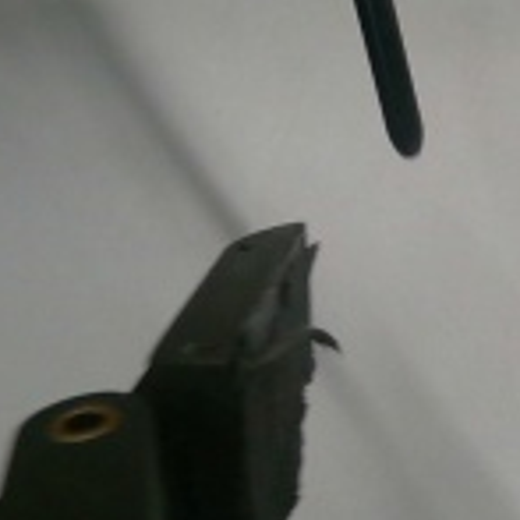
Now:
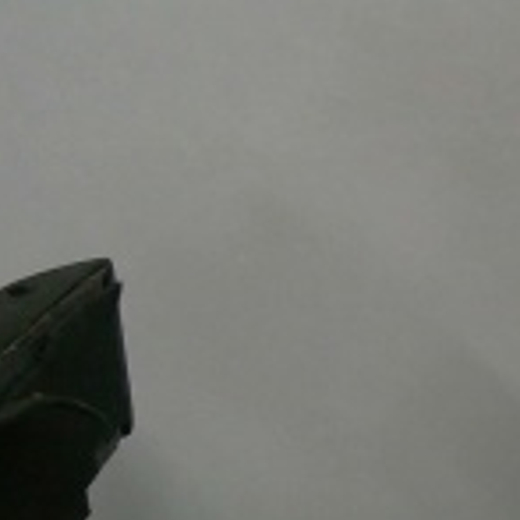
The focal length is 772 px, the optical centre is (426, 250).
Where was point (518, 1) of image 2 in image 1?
out of view
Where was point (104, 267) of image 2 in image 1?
on the gripper
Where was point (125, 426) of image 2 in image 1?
on the gripper
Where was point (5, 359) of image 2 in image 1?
on the gripper
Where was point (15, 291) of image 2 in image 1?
on the gripper
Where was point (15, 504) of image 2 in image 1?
on the gripper
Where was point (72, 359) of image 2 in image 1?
on the gripper
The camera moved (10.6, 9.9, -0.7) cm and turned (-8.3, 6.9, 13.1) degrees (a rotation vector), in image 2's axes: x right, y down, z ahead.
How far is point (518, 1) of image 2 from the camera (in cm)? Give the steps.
Same point in image 1: out of view, so can't triangulate
Depth ≈ 17.5 cm
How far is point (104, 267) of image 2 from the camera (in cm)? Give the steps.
Same point in image 1: it moves with the camera, so can't triangulate
Depth ≈ 8.7 cm
